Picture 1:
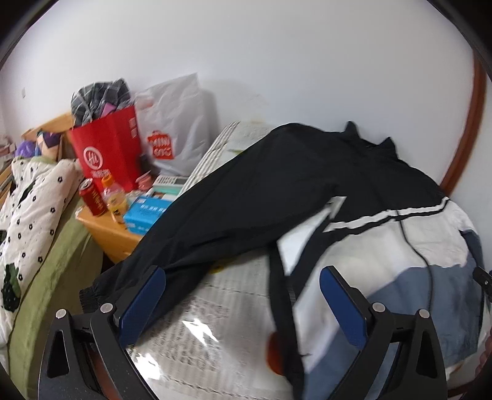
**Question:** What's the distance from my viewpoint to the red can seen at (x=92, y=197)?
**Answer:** 441 mm

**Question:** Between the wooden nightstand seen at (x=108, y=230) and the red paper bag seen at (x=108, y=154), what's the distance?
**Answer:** 236 mm

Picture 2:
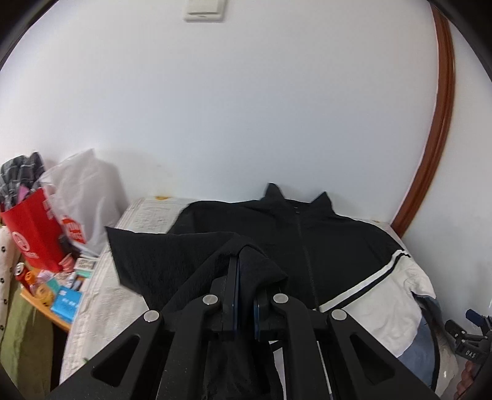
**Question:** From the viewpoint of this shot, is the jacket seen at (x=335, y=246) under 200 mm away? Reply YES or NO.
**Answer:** NO

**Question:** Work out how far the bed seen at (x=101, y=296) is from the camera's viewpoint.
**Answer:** 249 mm

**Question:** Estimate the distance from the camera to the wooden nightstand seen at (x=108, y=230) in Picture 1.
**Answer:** 466 mm

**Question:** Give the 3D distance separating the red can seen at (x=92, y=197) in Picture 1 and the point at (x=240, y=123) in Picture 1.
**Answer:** 517 mm

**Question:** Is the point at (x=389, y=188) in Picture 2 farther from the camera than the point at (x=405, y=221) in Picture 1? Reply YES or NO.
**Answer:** YES

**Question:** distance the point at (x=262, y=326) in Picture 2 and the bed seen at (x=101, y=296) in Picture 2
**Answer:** 340 mm

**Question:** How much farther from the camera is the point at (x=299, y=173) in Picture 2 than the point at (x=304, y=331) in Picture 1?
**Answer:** 355 mm

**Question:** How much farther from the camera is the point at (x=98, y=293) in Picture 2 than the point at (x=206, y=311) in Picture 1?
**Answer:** 68 mm

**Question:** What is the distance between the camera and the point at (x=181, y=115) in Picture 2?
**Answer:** 404 mm

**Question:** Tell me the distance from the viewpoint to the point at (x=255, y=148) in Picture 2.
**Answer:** 464 mm

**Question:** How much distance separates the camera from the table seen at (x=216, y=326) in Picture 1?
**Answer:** 173 mm

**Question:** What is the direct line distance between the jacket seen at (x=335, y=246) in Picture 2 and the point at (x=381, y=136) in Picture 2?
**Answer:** 375 mm

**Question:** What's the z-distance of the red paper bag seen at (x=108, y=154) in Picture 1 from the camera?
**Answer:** 456 mm

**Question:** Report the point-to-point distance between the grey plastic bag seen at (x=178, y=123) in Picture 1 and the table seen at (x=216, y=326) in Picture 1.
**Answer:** 522 mm

